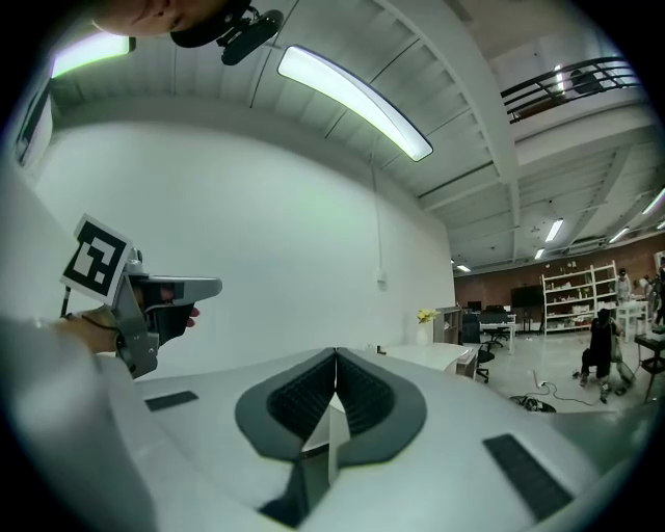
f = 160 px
<question>Which sits in front relative to the camera, the spot at (397,310) or the spot at (442,258)?</question>
<answer>spot at (397,310)</answer>
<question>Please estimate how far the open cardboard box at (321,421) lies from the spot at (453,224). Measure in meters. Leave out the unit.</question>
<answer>Not in the image.</answer>
<question>whats closer to the camera the table at (431,356) or the spot at (400,302)</question>
<answer>table at (431,356)</answer>
